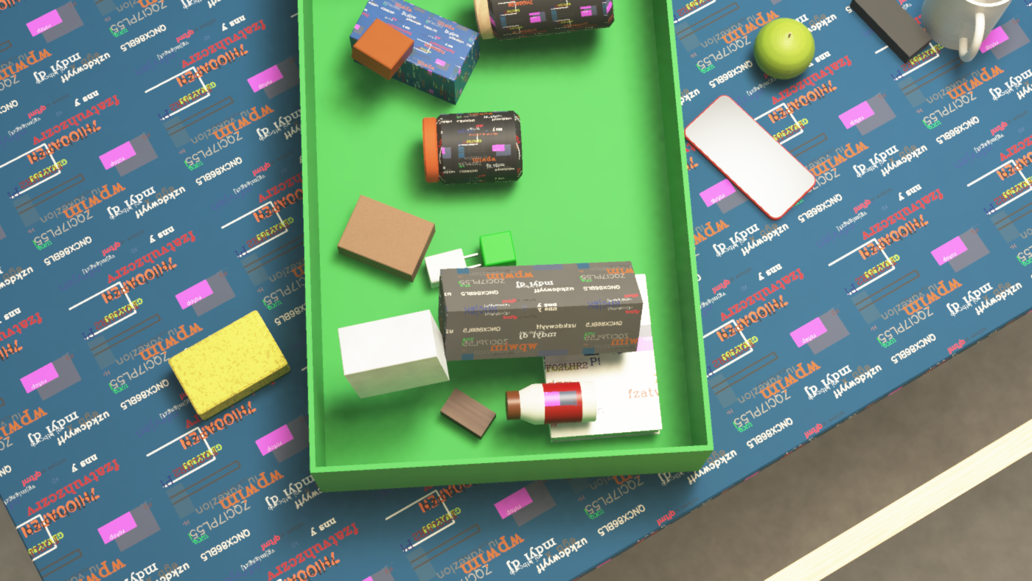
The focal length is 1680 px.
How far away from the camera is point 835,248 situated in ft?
6.073

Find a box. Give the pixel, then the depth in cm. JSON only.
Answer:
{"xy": [393, 354], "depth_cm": 164.3}

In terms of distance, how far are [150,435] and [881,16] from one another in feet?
3.079

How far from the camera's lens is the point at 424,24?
1840 mm

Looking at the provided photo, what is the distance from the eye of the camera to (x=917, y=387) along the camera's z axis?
2.567m

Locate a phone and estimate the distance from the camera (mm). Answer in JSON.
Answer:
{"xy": [749, 158], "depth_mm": 1870}

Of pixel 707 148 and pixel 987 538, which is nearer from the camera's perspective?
pixel 707 148

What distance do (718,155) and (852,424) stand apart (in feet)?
2.681

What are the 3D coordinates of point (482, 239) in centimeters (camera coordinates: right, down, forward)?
(-3.6, -5.5, 180.9)

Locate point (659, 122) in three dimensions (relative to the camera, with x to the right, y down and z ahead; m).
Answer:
(0.161, -0.190, 1.886)

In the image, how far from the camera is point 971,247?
185.4 centimetres

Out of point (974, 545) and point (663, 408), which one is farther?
point (974, 545)

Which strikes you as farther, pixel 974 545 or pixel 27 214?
pixel 974 545

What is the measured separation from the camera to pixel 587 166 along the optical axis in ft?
6.135

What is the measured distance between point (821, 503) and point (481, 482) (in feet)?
2.963

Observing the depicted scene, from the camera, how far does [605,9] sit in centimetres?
180.8

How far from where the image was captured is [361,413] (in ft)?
5.868

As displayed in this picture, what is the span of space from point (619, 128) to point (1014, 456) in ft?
2.456

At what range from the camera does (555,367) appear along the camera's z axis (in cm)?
177.9
